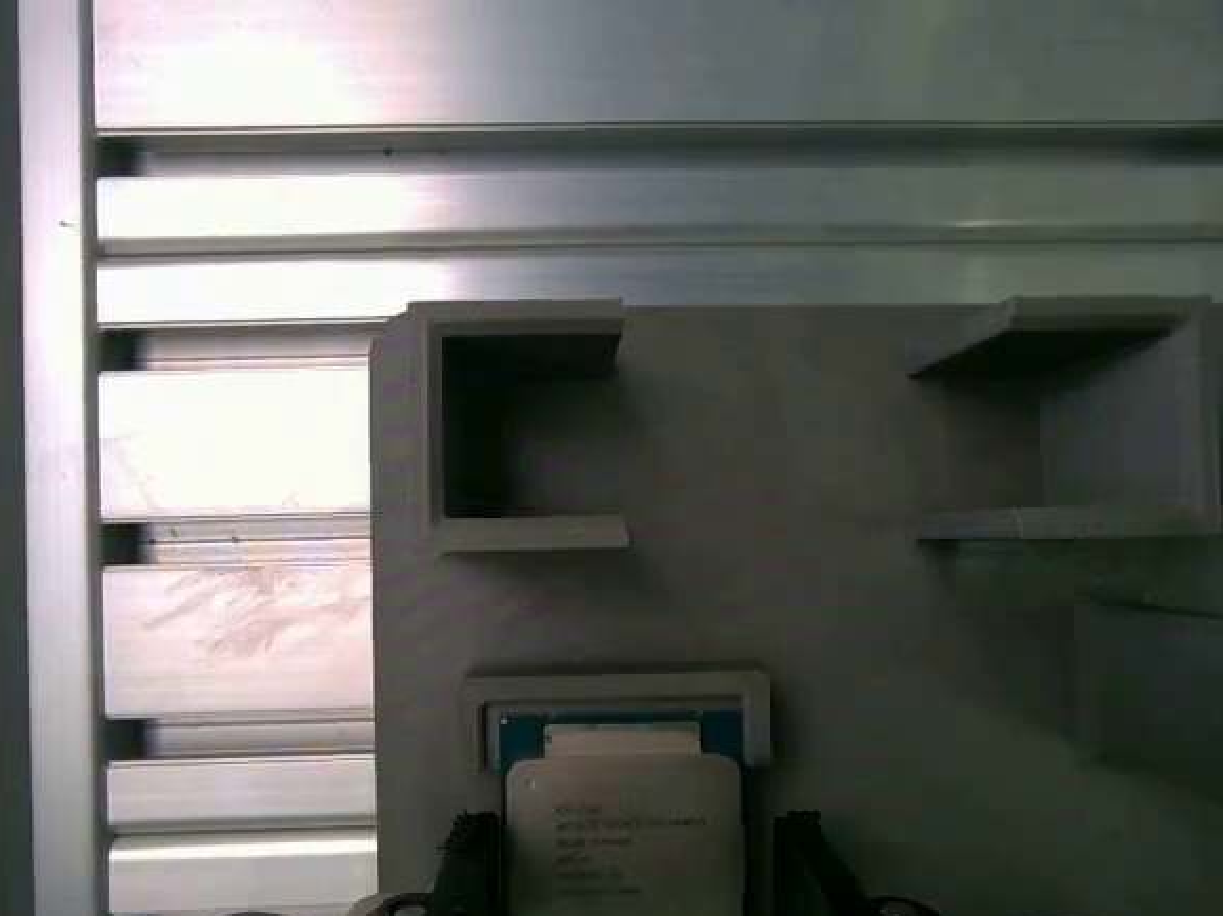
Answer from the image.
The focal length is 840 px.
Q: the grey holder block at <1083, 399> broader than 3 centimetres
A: Yes
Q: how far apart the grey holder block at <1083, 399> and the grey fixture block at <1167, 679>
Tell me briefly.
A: Roughly 5.3 centimetres.
